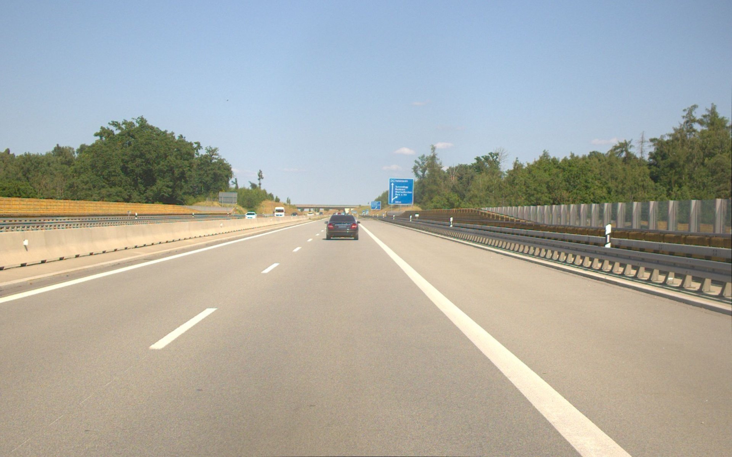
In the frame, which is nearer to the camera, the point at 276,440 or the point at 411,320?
the point at 276,440

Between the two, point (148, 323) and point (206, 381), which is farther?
point (148, 323)

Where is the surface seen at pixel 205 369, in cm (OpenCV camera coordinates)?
(-149, 137, 1236)

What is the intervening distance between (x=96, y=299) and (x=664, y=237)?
16.1 m

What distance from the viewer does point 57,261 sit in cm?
3258

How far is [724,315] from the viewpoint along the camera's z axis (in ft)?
63.6

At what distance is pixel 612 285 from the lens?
2668 centimetres

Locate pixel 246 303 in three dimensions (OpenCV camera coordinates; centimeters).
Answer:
(-187, 127, 2092)

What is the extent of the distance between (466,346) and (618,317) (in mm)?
4710

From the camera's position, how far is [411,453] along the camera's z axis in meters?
8.29

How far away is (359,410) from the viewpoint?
10017 millimetres

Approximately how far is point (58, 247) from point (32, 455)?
1012 inches

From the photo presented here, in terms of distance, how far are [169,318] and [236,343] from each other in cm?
344

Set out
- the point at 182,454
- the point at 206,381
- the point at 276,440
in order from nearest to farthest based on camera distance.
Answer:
1. the point at 182,454
2. the point at 276,440
3. the point at 206,381

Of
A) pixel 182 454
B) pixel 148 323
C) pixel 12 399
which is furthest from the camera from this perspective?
pixel 148 323

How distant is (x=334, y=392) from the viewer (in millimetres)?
10854

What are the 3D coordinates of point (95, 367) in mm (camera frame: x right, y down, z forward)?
(-2566, 1367, 12488)

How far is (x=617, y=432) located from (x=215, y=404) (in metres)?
3.15

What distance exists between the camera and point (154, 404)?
1026cm

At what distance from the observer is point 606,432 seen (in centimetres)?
903

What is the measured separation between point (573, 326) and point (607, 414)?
24.4 feet

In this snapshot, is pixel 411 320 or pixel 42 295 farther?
pixel 42 295

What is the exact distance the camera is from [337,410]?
32.5 feet
